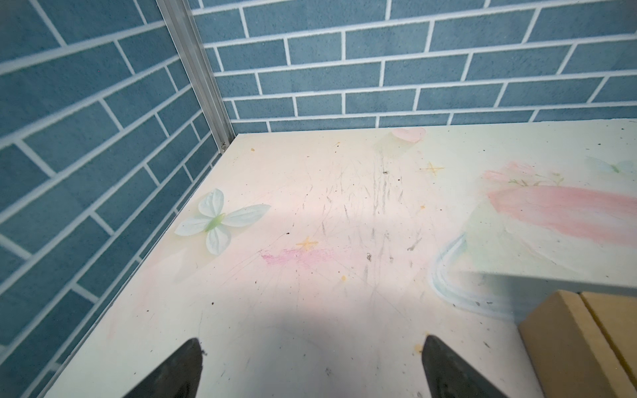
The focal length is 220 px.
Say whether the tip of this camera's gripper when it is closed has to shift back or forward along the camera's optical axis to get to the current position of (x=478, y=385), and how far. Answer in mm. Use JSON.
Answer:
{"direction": "back", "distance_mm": 28}

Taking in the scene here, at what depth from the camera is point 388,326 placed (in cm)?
17.9

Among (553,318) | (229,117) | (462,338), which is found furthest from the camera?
(229,117)

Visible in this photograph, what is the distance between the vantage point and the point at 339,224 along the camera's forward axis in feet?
0.845

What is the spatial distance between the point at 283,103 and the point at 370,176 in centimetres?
24.3

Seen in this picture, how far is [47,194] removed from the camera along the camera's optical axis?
0.218m

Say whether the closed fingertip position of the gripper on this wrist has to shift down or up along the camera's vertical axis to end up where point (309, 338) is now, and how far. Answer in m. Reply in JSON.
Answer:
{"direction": "down", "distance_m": 0.041}

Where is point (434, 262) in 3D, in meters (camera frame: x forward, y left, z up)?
(0.211, -0.118, -0.040)

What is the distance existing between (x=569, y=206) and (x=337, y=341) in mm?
279

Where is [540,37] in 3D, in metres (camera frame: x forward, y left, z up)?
(0.310, -0.318, 0.232)

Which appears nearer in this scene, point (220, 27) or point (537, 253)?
point (537, 253)

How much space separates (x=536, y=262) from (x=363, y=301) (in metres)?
0.159

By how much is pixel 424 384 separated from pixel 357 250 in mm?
112

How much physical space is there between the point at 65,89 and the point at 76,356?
0.802ft

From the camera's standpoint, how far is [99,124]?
26.0 cm

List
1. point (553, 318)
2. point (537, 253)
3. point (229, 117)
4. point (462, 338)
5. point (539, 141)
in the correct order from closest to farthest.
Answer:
point (553, 318), point (462, 338), point (537, 253), point (539, 141), point (229, 117)

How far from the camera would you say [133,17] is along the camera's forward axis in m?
0.298

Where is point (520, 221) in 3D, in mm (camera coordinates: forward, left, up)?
(230, -218, -4)

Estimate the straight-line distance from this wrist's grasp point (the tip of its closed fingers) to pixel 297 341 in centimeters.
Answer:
9.6

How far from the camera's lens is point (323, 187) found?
12.02 inches

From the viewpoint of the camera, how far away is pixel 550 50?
317 mm

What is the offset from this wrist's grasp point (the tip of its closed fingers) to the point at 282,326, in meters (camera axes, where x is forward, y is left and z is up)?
(0.096, 0.022, -0.035)

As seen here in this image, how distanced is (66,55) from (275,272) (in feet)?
0.979

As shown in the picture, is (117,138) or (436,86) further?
(436,86)

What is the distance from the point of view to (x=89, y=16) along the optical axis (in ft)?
0.812

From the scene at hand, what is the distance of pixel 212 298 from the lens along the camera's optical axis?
0.216 meters

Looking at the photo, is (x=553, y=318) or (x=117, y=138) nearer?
(x=553, y=318)
